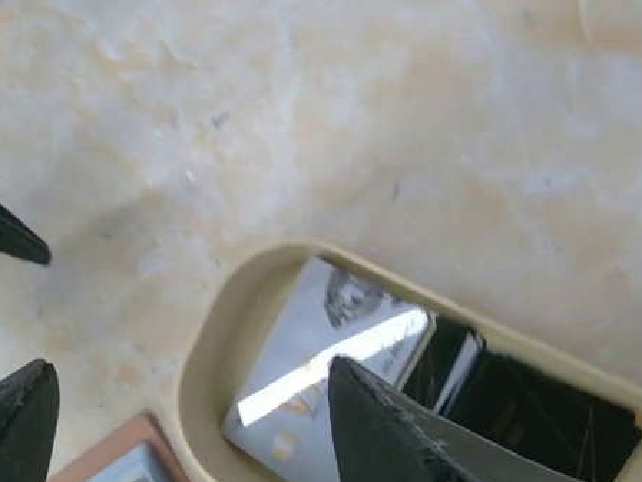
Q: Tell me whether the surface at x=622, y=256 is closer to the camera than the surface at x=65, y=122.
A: yes
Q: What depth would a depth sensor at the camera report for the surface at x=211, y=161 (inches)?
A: 11.6 inches
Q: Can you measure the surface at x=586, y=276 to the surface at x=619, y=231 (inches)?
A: 0.8 inches
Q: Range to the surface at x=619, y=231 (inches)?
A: 9.7 inches
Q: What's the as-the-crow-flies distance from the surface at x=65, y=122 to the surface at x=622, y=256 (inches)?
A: 10.5 inches
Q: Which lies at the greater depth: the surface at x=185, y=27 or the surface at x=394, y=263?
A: the surface at x=185, y=27
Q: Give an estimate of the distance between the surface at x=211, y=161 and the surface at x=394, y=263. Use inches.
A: 3.9 inches
